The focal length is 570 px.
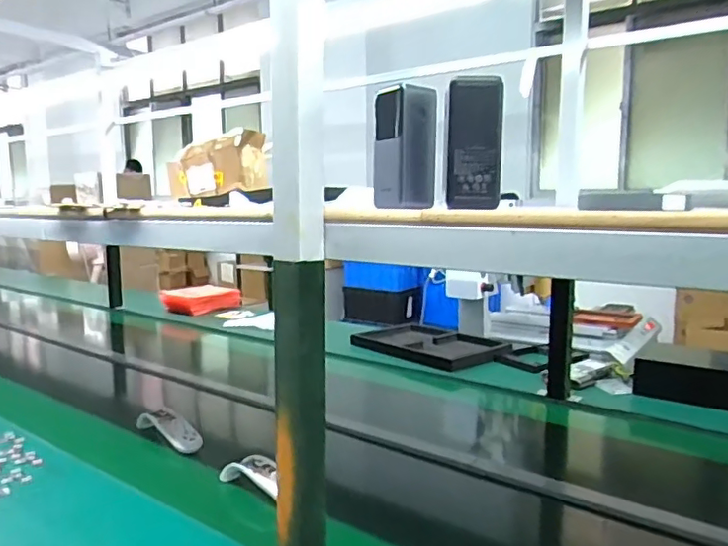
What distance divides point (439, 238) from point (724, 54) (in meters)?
2.232

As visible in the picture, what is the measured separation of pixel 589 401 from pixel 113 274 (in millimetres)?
1799

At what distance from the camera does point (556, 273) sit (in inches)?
19.23

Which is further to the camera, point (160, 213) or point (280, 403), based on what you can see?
point (160, 213)

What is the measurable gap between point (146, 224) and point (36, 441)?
54.9cm

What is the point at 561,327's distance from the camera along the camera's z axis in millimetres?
1229

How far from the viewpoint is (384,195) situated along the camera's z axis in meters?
0.609

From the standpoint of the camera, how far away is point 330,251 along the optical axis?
61.5 centimetres

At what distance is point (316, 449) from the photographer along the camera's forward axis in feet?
2.095

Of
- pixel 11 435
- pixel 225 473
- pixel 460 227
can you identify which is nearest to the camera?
pixel 460 227

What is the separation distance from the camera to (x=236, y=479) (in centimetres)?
92.8

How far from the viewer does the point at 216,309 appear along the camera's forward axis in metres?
2.157

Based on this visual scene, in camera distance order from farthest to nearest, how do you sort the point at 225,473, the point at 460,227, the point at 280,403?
1. the point at 225,473
2. the point at 280,403
3. the point at 460,227

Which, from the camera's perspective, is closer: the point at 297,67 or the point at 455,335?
the point at 297,67

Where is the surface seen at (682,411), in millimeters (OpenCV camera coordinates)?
(719, 313, 1294)

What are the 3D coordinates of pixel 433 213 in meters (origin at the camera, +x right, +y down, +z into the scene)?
(0.065, -0.056, 0.534)

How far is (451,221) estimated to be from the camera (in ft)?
1.724

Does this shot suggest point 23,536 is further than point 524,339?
No

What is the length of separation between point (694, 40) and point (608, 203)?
2180 mm

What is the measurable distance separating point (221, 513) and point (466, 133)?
0.729 meters

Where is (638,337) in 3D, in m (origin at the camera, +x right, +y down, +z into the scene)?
(0.901, 0.213, 1.887)

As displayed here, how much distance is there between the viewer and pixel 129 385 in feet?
7.525

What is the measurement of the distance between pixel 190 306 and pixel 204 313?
57 mm
